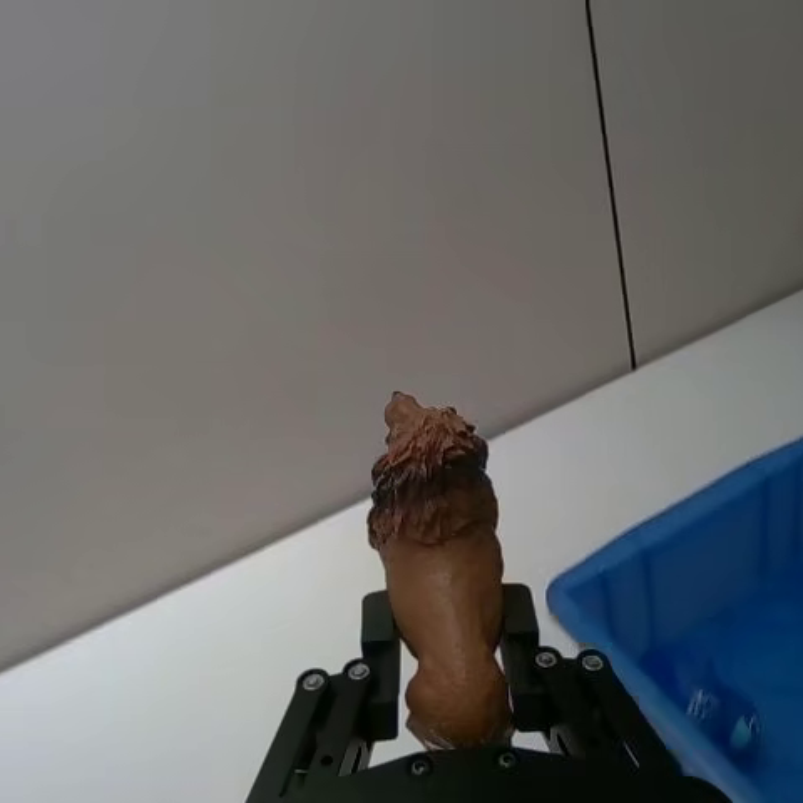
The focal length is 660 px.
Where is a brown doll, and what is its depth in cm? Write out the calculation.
Location: (434, 517)
Endpoints: (387, 574), (502, 563)
Span in pixels = sqrt((502 - 387)^2 + (574 - 563)^2) = 116 px
Real span ≈ 2.9 cm
Depth = focal length * real span / span in pixels = 660 * 2.9 / 116 = 16.5 cm
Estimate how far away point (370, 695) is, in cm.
15.3
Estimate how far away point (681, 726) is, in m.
0.220
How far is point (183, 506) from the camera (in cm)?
45.4
